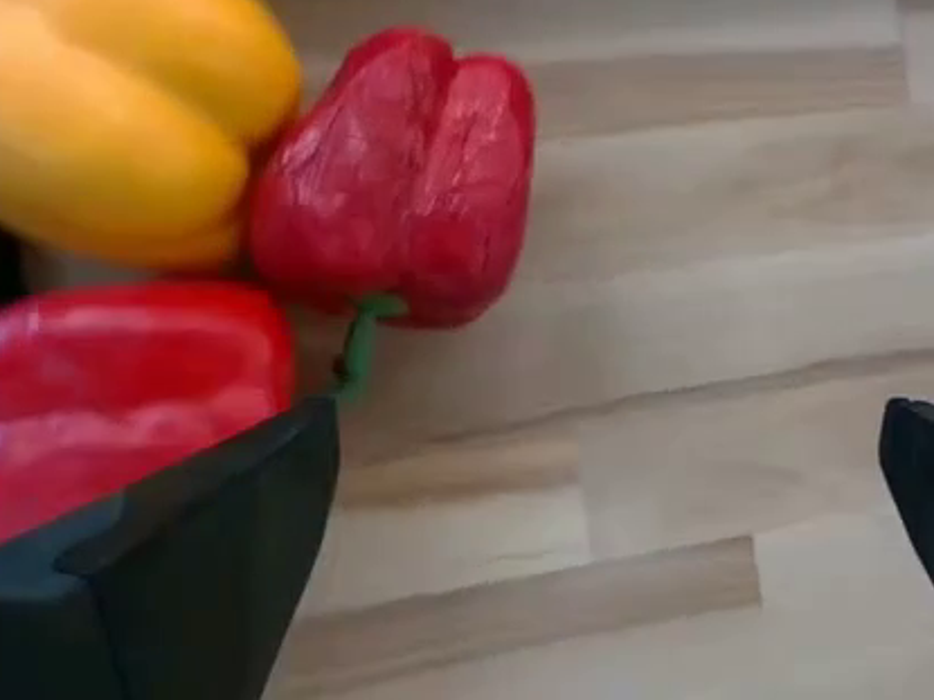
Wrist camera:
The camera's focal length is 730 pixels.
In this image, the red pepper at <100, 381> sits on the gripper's left.
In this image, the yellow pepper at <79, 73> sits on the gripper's left.
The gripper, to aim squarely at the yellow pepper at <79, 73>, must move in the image up.
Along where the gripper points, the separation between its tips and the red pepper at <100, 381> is 0.03 metres.
